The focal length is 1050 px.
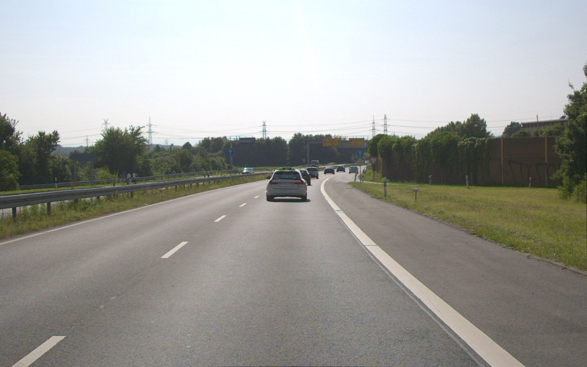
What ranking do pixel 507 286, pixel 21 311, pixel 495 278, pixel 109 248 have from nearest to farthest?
pixel 21 311 → pixel 507 286 → pixel 495 278 → pixel 109 248

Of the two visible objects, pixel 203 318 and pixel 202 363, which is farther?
pixel 203 318

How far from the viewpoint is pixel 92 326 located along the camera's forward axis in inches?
405

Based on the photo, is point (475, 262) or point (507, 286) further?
point (475, 262)

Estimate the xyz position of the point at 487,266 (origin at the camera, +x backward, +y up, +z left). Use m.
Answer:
(-16.88, -1.39, -3.16)

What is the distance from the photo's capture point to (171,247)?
20.4 metres

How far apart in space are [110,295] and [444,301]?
4.03 metres

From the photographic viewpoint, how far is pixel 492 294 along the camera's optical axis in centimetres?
1315

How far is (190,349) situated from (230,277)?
19.2 feet

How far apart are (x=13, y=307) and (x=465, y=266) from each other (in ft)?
25.9

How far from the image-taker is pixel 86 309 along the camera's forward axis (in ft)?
38.0

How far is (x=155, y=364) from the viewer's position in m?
8.27

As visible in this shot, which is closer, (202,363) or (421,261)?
(202,363)

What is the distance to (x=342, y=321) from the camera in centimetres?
1068

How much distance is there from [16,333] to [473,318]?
4.61 metres

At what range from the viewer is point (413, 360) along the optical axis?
848cm

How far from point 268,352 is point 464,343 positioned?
1.79m

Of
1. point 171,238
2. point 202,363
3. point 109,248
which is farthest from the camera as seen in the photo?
point 171,238

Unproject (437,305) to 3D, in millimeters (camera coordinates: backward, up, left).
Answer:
(-12020, -1428, -1679)

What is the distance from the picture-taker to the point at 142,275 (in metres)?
15.2

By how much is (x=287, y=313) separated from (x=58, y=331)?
2.58 meters

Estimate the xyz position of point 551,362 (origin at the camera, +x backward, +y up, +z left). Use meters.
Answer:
(-8.45, -1.46, -2.10)

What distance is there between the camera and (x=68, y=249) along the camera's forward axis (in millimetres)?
19947
